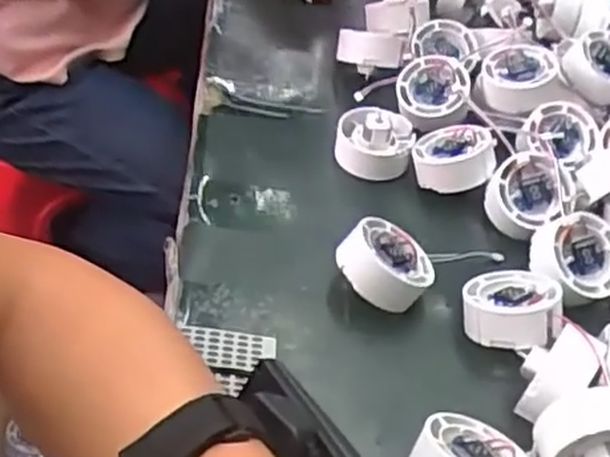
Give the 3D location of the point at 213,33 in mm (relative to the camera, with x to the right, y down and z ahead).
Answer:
(-77, -164, 653)

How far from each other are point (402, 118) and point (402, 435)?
0.800 ft

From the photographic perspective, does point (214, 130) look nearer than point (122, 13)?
Yes

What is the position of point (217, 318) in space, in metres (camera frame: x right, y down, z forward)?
(-0.050, 0.051, 0.446)

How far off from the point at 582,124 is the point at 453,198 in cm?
11.6

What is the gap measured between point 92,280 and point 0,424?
682mm

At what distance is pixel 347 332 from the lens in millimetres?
459

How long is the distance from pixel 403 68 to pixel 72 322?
0.36 m

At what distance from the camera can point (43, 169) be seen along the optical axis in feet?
2.98

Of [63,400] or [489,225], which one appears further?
[489,225]

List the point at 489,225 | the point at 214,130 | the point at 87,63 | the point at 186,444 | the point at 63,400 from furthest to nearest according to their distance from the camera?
the point at 87,63 > the point at 214,130 > the point at 489,225 > the point at 63,400 > the point at 186,444

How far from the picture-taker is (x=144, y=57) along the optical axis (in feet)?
3.57

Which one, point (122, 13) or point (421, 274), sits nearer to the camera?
point (421, 274)

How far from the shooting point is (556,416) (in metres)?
0.39

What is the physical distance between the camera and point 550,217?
506mm

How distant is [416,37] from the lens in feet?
2.11

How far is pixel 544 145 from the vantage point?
0.54 metres

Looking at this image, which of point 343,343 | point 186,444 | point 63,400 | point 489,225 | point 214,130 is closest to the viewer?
point 186,444

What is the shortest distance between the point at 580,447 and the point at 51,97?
27.91 inches

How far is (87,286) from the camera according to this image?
0.38 metres

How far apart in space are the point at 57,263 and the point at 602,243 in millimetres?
323

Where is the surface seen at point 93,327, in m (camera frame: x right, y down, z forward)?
(-0.098, 0.046, 0.362)

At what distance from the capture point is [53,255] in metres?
0.40
